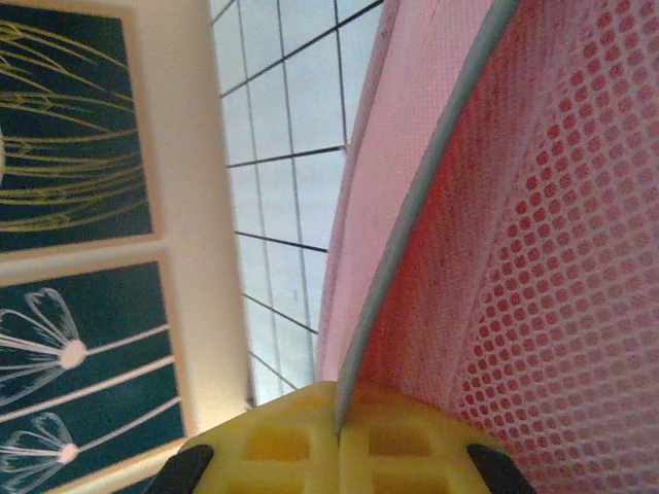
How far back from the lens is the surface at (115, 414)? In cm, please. It's roughly 61.9cm from the lens.
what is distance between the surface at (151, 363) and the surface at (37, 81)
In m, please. That's roughly 0.427m.
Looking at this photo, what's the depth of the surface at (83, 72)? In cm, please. Around 55.2cm.
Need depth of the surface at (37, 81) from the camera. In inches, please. 20.7in or so.
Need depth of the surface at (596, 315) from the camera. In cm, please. 6.5cm.
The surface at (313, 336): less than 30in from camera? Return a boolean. True
